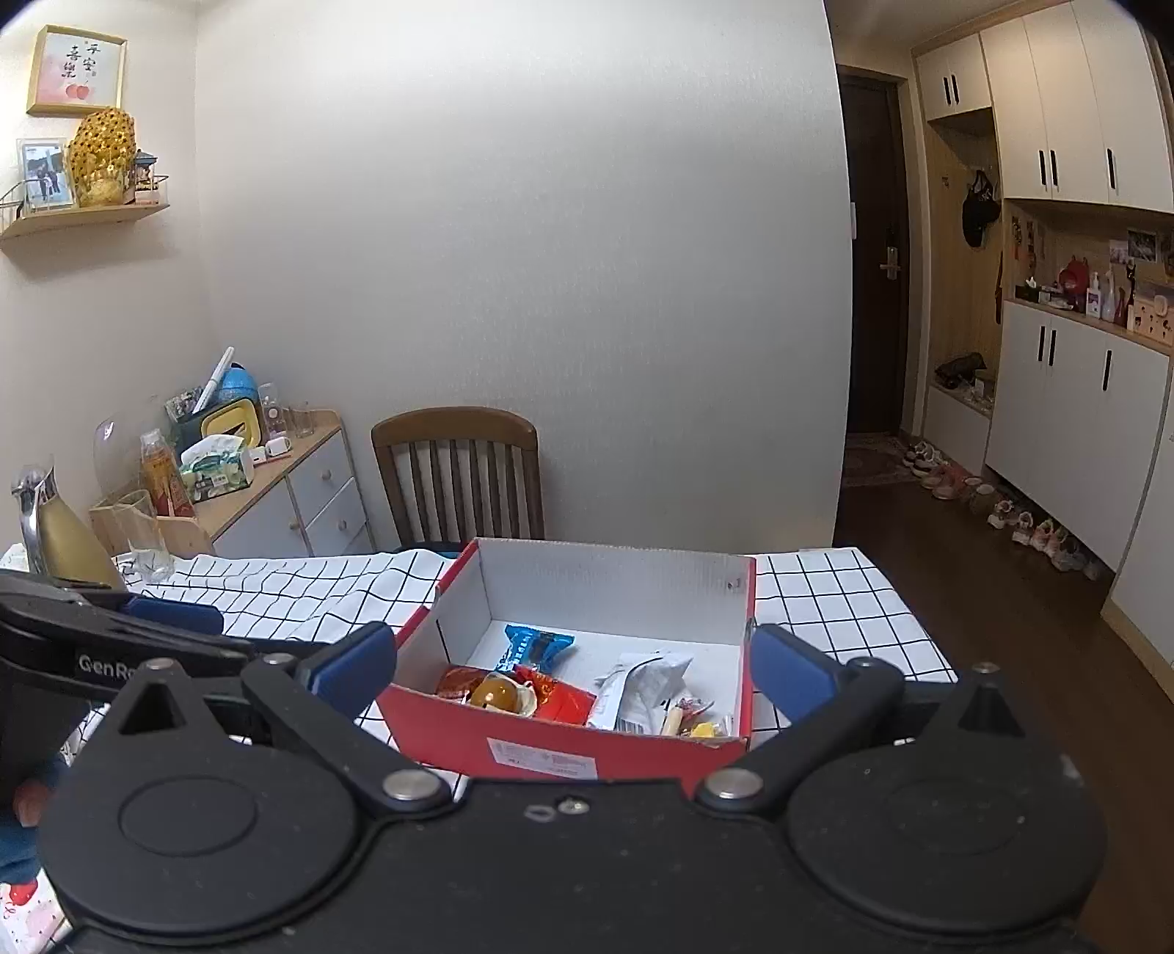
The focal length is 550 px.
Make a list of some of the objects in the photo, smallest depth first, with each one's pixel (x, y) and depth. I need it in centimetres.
1. red snack packet: [560, 701], 39.3 cm
2. brown round snack: [497, 691], 40.2 cm
3. white plastic packet: [634, 697], 40.4 cm
4. red snack packet: [457, 682], 43.6 cm
5. blue snack packet: [536, 649], 49.1 cm
6. red cardboard box: [613, 601], 53.1 cm
7. orange bottle: [162, 480], 77.1 cm
8. brown wooden chair: [464, 461], 131.9 cm
9. shoe: [1022, 535], 171.8 cm

